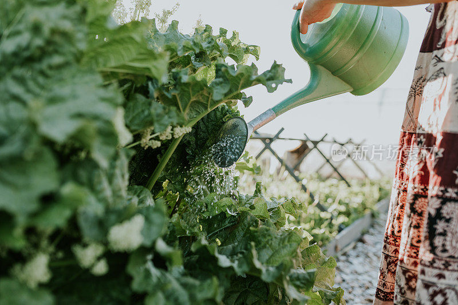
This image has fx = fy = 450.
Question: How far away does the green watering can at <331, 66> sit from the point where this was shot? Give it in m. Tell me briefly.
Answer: Estimated at 1.291 m.

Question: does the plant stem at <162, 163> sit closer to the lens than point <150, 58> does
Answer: no

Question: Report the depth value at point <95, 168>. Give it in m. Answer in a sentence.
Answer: Its depth is about 0.861 m.

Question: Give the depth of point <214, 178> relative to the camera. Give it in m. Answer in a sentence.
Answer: It's about 1.184 m away.

